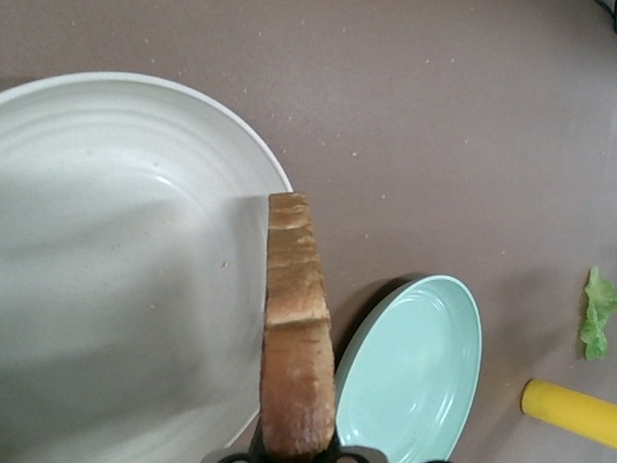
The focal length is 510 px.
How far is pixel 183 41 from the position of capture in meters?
0.252

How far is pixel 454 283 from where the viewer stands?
42.2cm

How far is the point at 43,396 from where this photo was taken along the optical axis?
222 mm

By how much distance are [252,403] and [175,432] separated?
0.044 metres

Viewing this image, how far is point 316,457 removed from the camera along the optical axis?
0.121 metres

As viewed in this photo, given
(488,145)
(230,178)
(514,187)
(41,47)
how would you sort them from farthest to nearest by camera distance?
(514,187) → (488,145) → (230,178) → (41,47)

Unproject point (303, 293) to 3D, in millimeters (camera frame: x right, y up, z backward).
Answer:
(-1, -18, -148)

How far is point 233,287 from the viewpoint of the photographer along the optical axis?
28.1cm

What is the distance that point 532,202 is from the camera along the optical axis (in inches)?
22.70

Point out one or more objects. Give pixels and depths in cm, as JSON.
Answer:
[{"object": "slice", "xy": [297, 348], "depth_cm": 12.9}, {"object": "beige plate", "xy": [67, 309], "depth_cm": 22.4}]

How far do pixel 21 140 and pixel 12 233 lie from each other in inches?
1.47

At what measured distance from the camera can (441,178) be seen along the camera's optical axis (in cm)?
43.3

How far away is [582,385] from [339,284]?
2.280ft

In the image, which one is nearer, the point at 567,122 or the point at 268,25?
the point at 268,25

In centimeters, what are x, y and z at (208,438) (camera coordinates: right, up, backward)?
(-5.4, -11.1, -27.3)

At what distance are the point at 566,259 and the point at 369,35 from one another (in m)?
0.498

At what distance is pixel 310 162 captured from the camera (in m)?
0.324

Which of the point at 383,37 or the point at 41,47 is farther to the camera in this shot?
the point at 383,37
